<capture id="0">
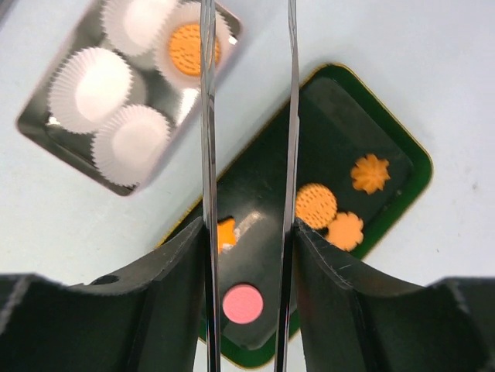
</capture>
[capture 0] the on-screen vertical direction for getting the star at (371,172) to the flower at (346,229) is down
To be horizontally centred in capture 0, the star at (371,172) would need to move left.
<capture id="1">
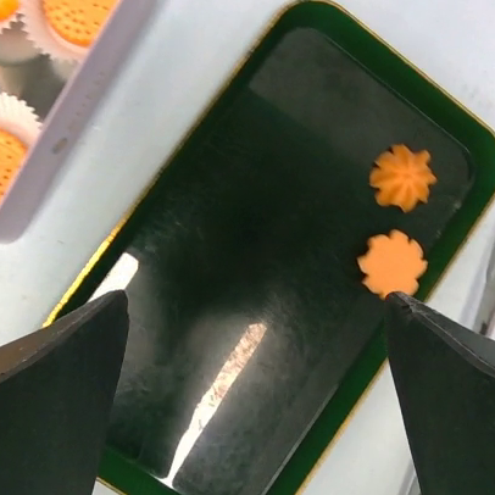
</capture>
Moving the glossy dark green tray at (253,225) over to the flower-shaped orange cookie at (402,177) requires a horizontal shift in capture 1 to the right.
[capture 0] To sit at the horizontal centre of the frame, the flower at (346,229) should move left.
